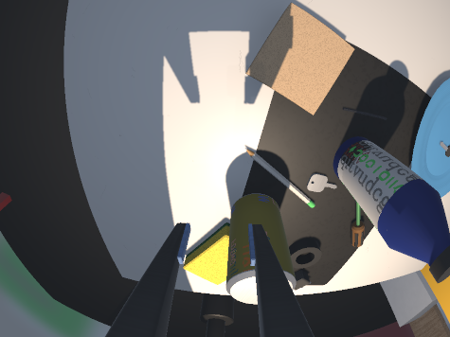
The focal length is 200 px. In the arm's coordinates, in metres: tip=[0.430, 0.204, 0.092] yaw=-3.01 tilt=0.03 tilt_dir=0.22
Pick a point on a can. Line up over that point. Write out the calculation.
Can: at (239, 244)
Where the gripper would land: (228, 157)
Error right in the picture ≈ 0.014 m
Error up in the picture ≈ -0.055 m
Picture right, in the arm's axes = (cos(yaw), sin(yaw)) = (cos(-3.01), sin(-3.01)) = (-0.991, -0.131)
Picture up, in the arm's axes = (-sin(yaw), cos(yaw)) = (0.131, -0.991)
Move = error right × picture right + error up × picture up = 0.014 × (-0.991, -0.131) + (-0.055) × (0.131, -0.991) = (-0.021, 0.053) m
New position = tip + move = (0.430, 0.204) + (-0.021, 0.053) = (0.409, 0.257) m
Length of the move = √((-0.021)² + 0.053²) = 0.057 m
Lined up before moving (within 0.02 m)? 0.057 ≥ 0.02, so no
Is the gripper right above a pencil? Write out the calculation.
Pencil: at (280, 177)
Where the gripper would land: (228, 157)
Error right in the picture ≈ 0.063 m
Error up in the picture ≈ -0.022 m
Picture right, in the arm's axes = (cos(yaw), sin(yaw)) = (cos(-3.01), sin(-3.01)) = (-0.991, -0.131)
Picture up, in the arm's axes = (-sin(yaw), cos(yaw)) = (0.131, -0.991)
Move = error right × picture right + error up × picture up = 0.063 × (-0.991, -0.131) + (-0.022) × (0.131, -0.991) = (-0.065, 0.014) m
New position = tip + move = (0.430, 0.204) + (-0.065, 0.014) = (0.365, 0.218) m
Length of the move = √((-0.065)² + 0.014²) = 0.066 m
Lined up (within 0.02 m)? 0.066 ≥ 0.02, so no
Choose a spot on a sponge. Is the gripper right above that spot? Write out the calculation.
Sponge: at (210, 257)
Where the gripper would land: (228, 157)
Error right in the picture ≈ -0.027 m
Error up in the picture ≈ -0.147 m
Picture right, in the arm's axes = (cos(yaw), sin(yaw)) = (cos(-3.01), sin(-3.01)) = (-0.991, -0.131)
Picture up, in the arm's axes = (-sin(yaw), cos(yaw)) = (0.131, -0.991)
Move = error right × picture right + error up × picture up = -0.027 × (-0.991, -0.131) + (-0.147) × (0.131, -0.991) = (0.007, 0.149) m
New position = tip + move = (0.430, 0.204) + (0.007, 0.149) = (0.437, 0.353) m
Length of the move = √(0.007² + 0.149²) = 0.149 m
Lined up (within 0.02 m)? 0.149 ≥ 0.02, so no
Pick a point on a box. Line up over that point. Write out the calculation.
Box: at (300, 59)
Where the gripper would land: (228, 157)
Error right in the picture ≈ 0.067 m
Error up in the picture ≈ 0.112 m
Picture right, in the arm's axes = (cos(yaw), sin(yaw)) = (cos(-3.01), sin(-3.01)) = (-0.991, -0.131)
Picture up, in the arm's axes = (-sin(yaw), cos(yaw)) = (0.131, -0.991)
Move = error right × picture right + error up × picture up = 0.067 × (-0.991, -0.131) + 0.112 × (0.131, -0.991) = (-0.052, -0.120) m
New position = tip + move = (0.430, 0.204) + (-0.052, -0.120) = (0.378, 0.084) m
Length of the move = √((-0.052)² + (-0.120)²) = 0.131 m
Lined up before moving (within 0.02 m)? 0.131 ≥ 0.02, so no
